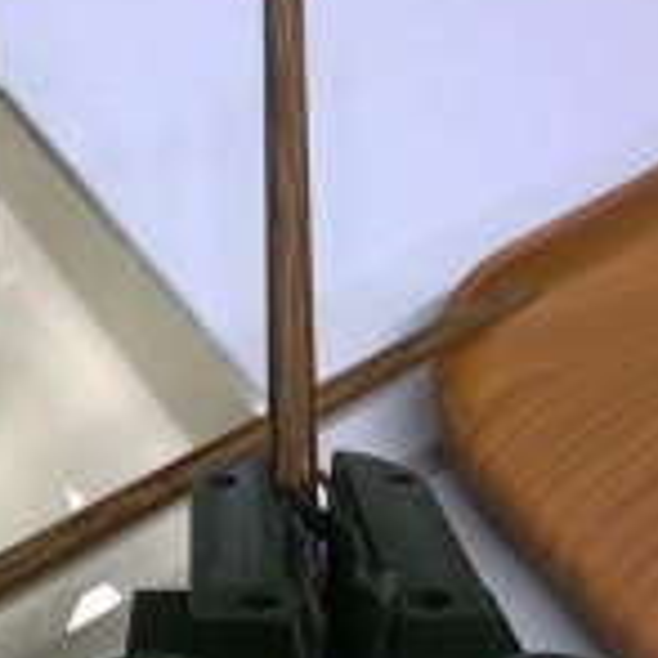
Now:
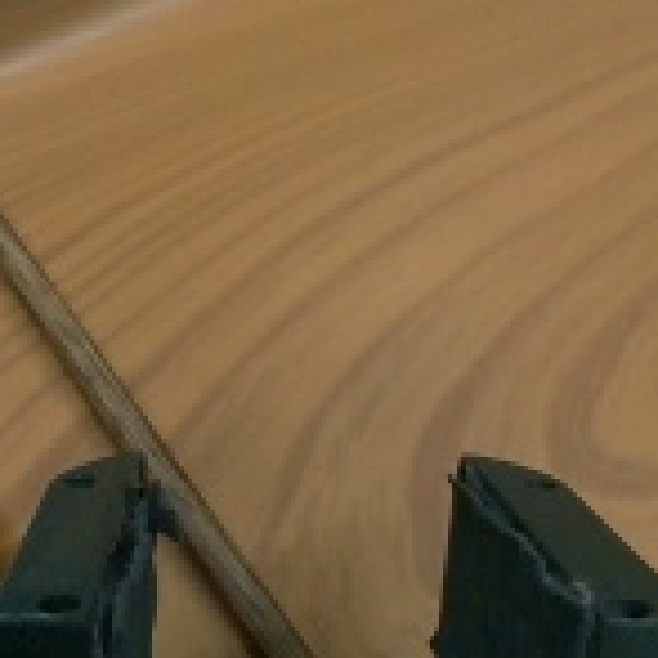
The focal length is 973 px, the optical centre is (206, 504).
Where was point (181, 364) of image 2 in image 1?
out of view
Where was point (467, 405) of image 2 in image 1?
out of view
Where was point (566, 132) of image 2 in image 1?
out of view
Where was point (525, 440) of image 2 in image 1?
out of view
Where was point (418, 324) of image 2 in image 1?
out of view
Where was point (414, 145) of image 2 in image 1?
out of view
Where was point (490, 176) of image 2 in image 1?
out of view
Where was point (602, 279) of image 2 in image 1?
out of view
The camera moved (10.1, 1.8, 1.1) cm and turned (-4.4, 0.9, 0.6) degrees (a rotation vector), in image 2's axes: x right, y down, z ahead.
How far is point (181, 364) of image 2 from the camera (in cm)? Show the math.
Match in image 1: out of view, so can't triangulate
Depth ≈ 14.2 cm
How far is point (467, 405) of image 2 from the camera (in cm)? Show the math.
Match in image 1: out of view, so can't triangulate
Depth ≈ 14.0 cm
